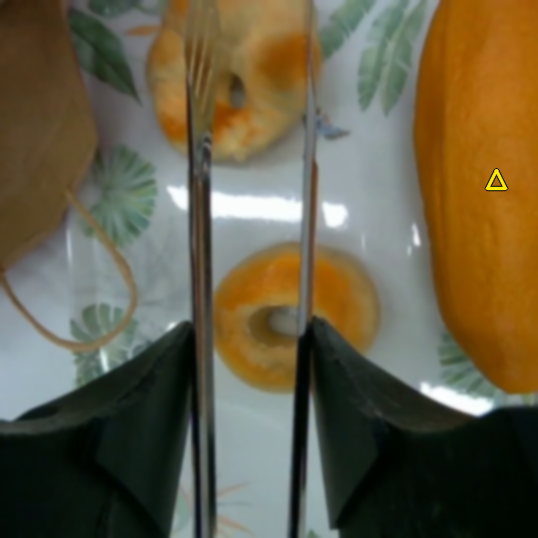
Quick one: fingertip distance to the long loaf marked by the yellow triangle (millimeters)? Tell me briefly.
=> Approximately 128 millimetres.
